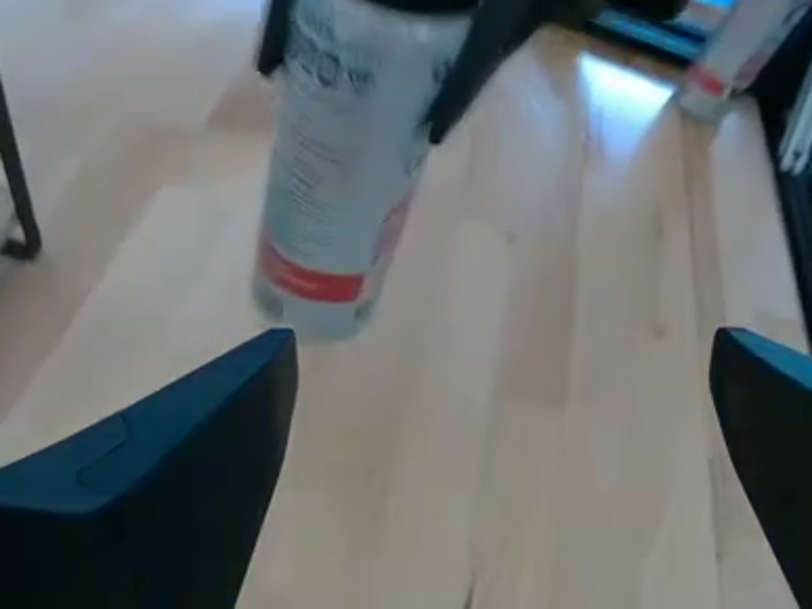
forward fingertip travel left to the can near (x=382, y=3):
12.0 centimeters
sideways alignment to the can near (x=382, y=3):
2.6 centimeters to the left
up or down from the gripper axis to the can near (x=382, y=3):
up
